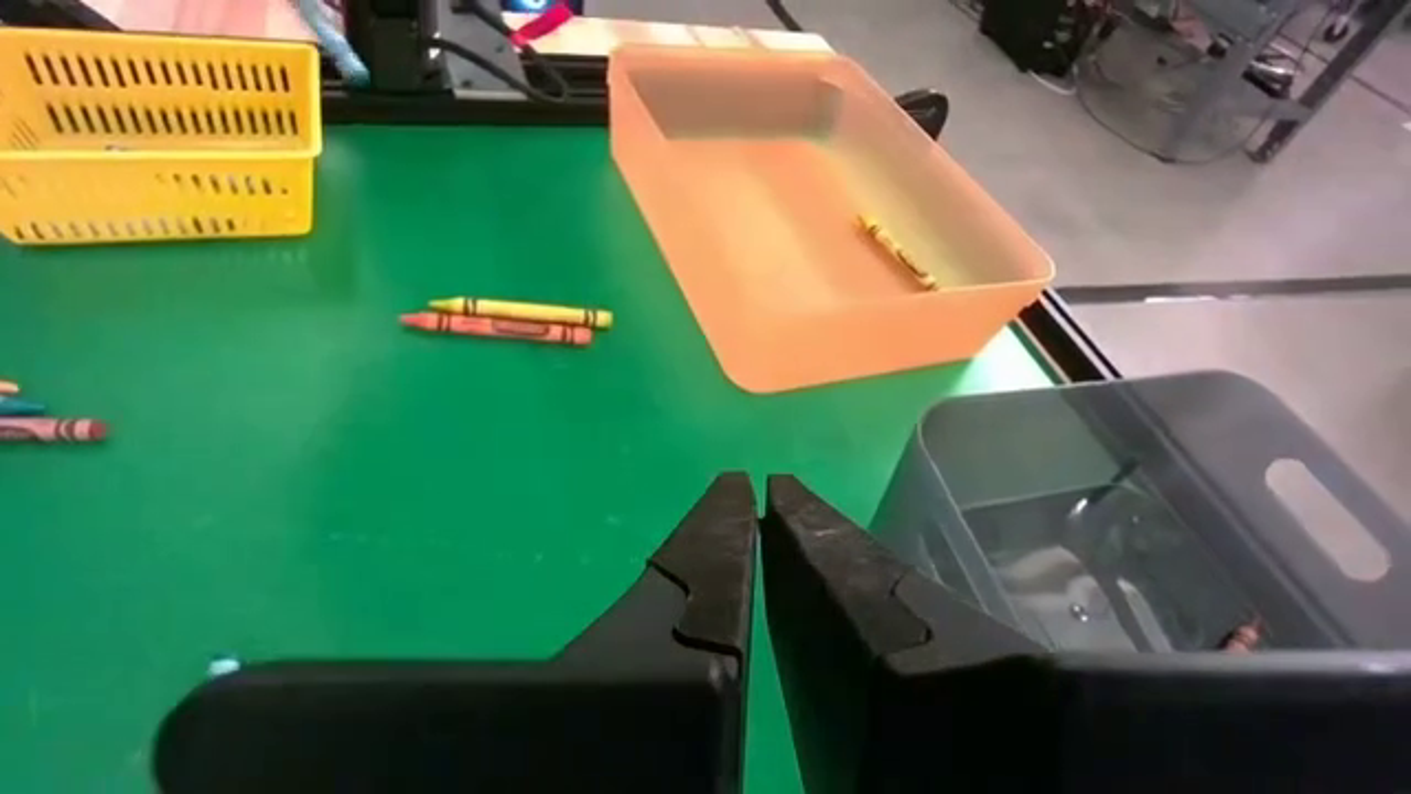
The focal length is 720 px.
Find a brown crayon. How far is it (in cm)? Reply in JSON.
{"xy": [80, 433], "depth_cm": 28.0}
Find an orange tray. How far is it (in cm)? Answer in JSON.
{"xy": [772, 146], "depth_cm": 54.7}
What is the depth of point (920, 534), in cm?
26.5
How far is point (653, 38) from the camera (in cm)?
64.1
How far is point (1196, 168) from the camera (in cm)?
283.1
